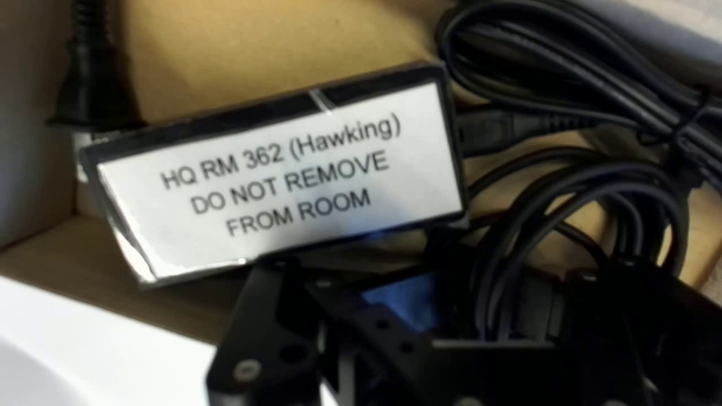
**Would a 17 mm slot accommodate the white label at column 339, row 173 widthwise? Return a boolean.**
False

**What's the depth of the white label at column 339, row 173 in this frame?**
12.5 cm.

